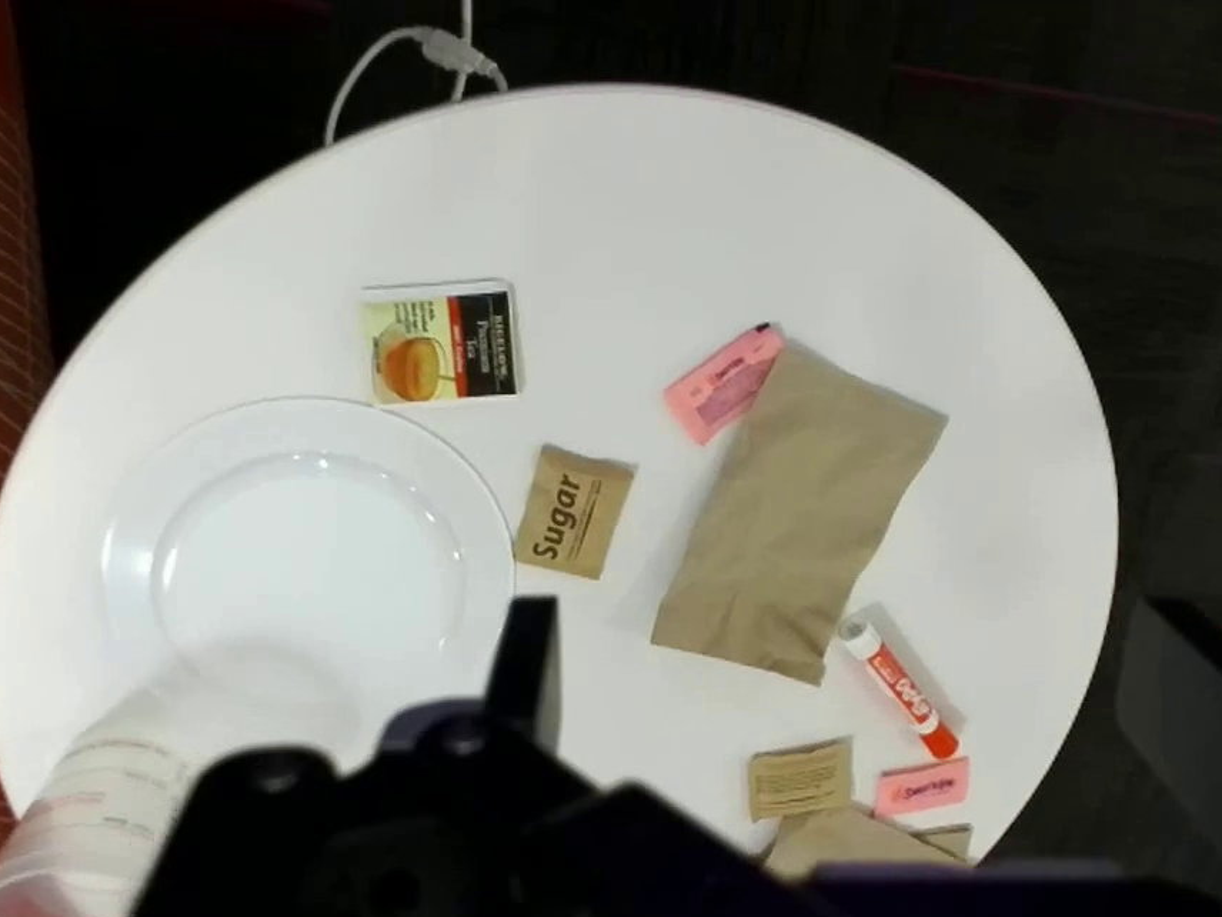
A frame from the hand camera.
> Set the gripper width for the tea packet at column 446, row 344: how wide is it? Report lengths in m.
around 0.061 meters
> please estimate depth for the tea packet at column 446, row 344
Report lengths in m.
around 0.468 meters
